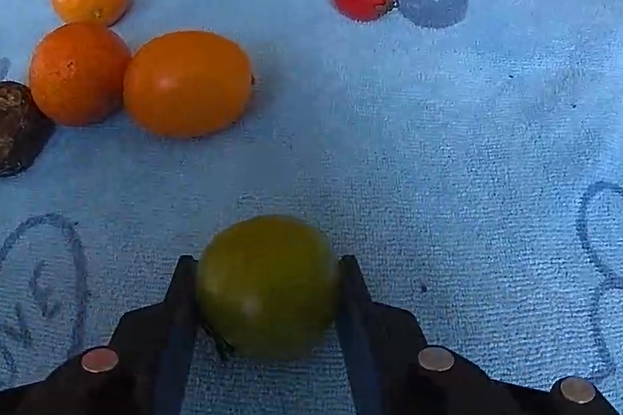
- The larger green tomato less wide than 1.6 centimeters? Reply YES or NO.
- NO.
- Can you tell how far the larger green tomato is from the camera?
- 9.7 centimeters.
